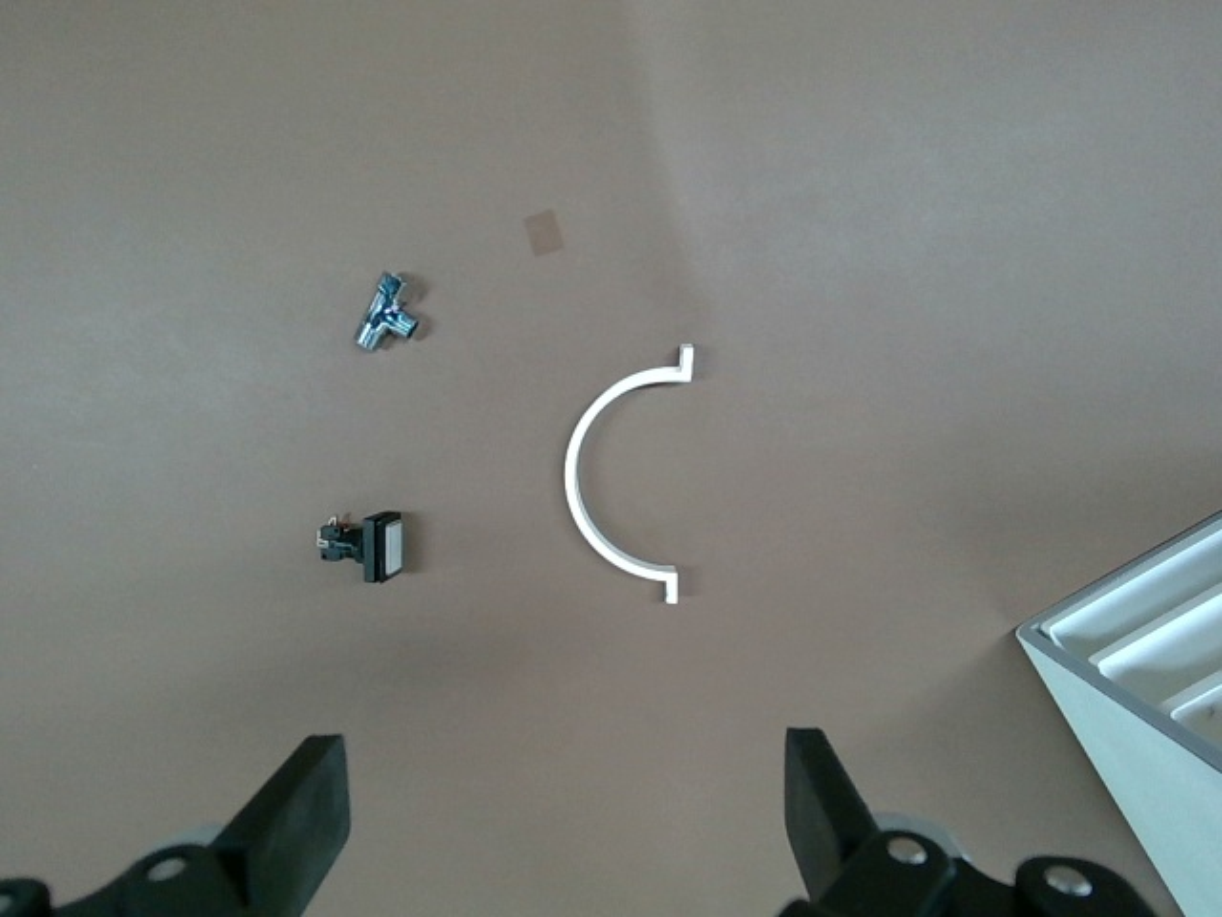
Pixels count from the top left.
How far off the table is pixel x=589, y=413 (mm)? 16
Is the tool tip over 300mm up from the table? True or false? true
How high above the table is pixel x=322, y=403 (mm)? 0
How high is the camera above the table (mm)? 571
